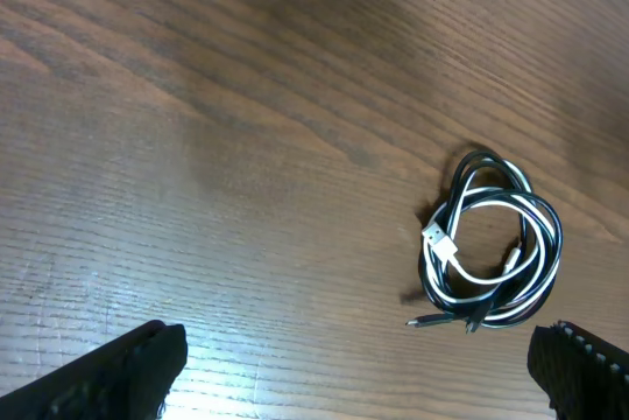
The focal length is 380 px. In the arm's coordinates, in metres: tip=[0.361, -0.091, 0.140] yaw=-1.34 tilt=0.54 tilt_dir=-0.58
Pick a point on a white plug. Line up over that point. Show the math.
White plug: at (438, 243)
Where the gripper would land: (263, 243)
Offset right in the picture ≈ 0.110 m
Offset up in the picture ≈ -0.002 m
Picture right, in the arm's axes = (cos(yaw), sin(yaw)) = (cos(-1.34), sin(-1.34)) = (0.229, -0.973)
Picture up, in the arm's axes = (-sin(yaw), cos(yaw)) = (0.973, 0.229)
Move = offset right × picture right + offset up × picture up = 0.110 × (0.229, -0.973) + (-0.002) × (0.973, 0.229) = (0.023, -0.107) m
Target = tip + move = (0.361, -0.091) + (0.023, -0.107) = (0.384, -0.198) m
Distance to move = √(0.023² + (-0.107)²) = 0.109 m
Lined up to begin with (within 0.02 m)? 0.109 ≥ 0.02, so no
